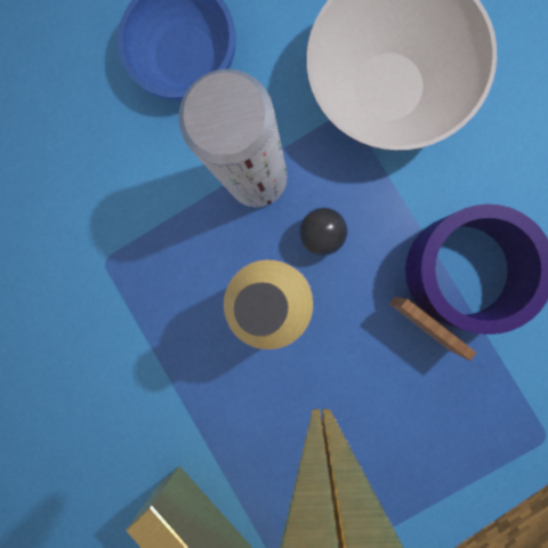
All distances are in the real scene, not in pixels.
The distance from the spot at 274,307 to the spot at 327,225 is 10.9 centimetres.
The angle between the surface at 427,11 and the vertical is 40 deg.
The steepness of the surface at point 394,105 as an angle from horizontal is 0 deg.
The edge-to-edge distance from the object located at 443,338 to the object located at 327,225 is 6.3 centimetres.
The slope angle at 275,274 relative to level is 57 deg.
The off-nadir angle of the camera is 5 deg.
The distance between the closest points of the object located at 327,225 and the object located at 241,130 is 3.0 centimetres.
